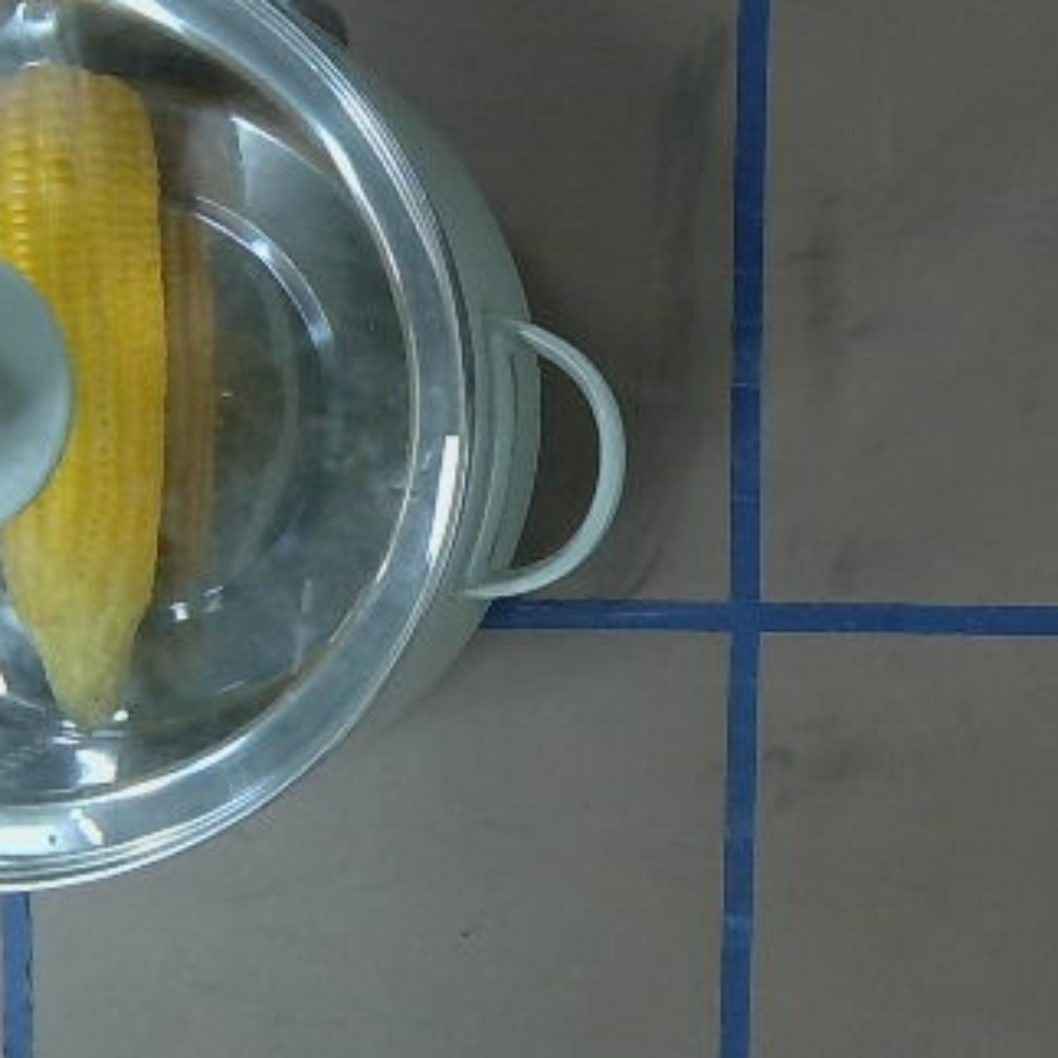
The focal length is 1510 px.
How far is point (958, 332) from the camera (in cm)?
50.1
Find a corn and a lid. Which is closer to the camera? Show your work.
Corn: at (57, 149), depth ~ 40.6 cm
Lid: at (57, 361), depth ~ 34.0 cm
Depths: 34.0 < 40.6
Closer: lid
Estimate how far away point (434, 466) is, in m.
0.384
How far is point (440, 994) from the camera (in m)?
0.515
